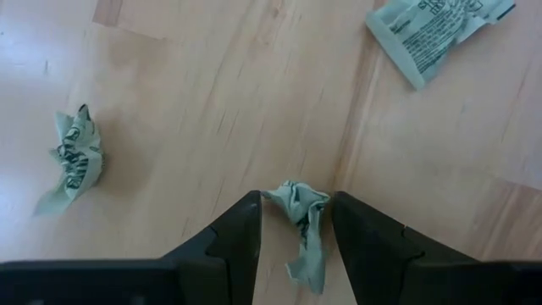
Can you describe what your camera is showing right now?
My black gripper fingers are around a twisted pale green wrapper on a light wooden surface, with a crumpled one to the left and a flatter printed packet at the top right.
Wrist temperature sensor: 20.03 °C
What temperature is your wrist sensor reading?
My wrist temperature sensor reads 20.03 °C.
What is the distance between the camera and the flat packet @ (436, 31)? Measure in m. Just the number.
0.108
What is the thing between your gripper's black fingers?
It's a twisted, pale green wrapper.
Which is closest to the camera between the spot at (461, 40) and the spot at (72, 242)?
spot at (461, 40)
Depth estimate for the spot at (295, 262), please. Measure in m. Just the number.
0.112
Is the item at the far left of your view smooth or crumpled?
It's crumpled.
